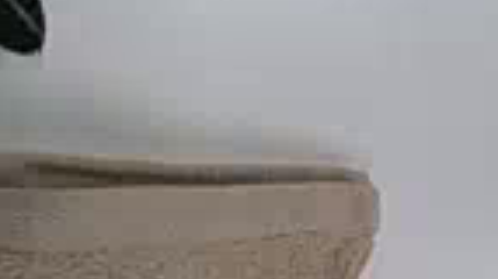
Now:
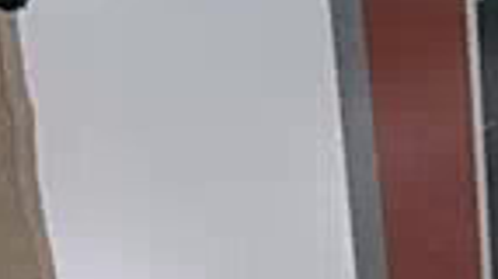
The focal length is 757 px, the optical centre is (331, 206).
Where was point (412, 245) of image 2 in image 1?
out of view
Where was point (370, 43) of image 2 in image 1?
out of view
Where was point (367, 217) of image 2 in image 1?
out of view
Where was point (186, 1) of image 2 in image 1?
out of view
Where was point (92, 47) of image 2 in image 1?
out of view
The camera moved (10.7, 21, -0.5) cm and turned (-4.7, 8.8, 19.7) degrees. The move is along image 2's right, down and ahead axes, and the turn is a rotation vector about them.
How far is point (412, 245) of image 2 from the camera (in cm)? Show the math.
Same point in image 1: out of view, so can't triangulate
Depth ~ 284.0 cm
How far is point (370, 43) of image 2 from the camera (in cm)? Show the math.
Same point in image 1: out of view, so can't triangulate
Depth ~ 245.6 cm
